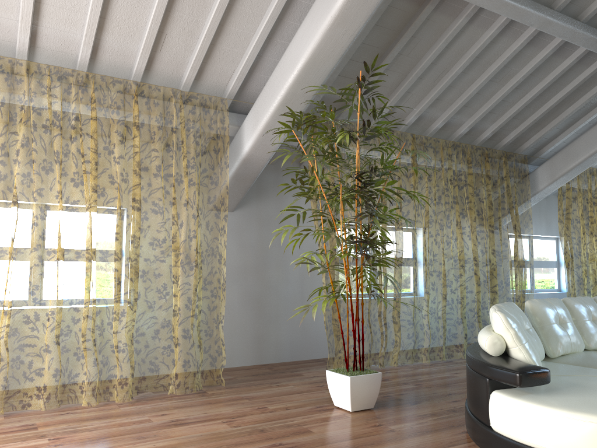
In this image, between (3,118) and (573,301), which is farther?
(3,118)

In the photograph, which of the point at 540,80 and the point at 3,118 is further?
the point at 3,118

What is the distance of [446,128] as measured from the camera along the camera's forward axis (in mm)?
6193

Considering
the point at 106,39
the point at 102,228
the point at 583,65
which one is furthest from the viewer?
the point at 102,228

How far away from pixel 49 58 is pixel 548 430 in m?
4.19

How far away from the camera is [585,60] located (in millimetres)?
5672

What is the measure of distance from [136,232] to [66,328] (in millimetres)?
6788

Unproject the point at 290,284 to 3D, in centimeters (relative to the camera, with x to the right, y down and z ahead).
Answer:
(-10, 69, 589)

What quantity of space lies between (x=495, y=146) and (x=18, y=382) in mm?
9688

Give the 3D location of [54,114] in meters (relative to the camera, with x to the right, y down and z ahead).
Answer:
(-5.06, -2.27, 10.73)

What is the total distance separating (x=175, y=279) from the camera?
52.7ft

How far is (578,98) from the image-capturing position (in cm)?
628

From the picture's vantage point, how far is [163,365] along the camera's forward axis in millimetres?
10092

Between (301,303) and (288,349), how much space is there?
529 mm

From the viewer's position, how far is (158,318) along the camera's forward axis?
1032cm

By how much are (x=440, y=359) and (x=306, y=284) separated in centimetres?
372

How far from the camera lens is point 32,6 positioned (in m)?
3.59

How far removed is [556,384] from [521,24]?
140 inches

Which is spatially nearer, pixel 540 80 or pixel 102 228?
pixel 540 80

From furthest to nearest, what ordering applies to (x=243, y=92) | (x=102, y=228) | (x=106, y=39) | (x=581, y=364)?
(x=102, y=228), (x=243, y=92), (x=106, y=39), (x=581, y=364)

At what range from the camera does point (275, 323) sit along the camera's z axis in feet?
18.9

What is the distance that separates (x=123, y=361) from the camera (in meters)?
9.98

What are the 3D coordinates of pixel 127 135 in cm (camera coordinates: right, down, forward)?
(-362, -189, 1098)
